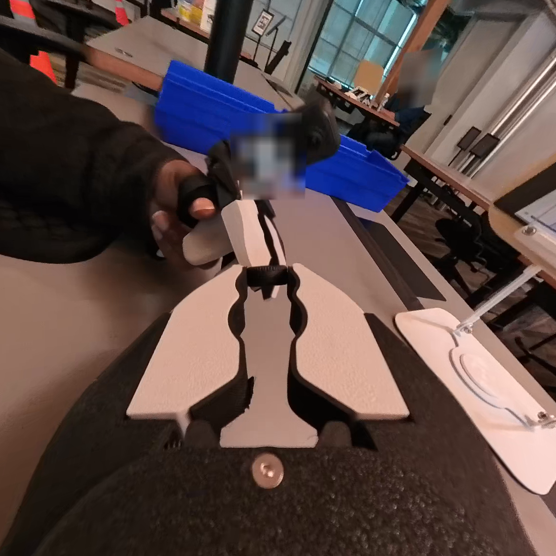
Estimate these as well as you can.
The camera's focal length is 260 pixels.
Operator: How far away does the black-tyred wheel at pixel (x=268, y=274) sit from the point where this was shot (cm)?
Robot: That's 13.7 centimetres.
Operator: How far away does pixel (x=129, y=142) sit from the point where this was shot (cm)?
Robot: That's 24.2 centimetres.
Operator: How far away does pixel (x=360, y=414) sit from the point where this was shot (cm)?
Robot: That's 6.3 centimetres.
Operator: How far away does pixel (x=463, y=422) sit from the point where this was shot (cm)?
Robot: That's 6.2 centimetres.
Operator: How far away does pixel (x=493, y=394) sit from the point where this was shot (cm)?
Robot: That's 34.2 centimetres.
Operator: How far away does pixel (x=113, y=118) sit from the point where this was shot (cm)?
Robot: That's 25.0 centimetres.
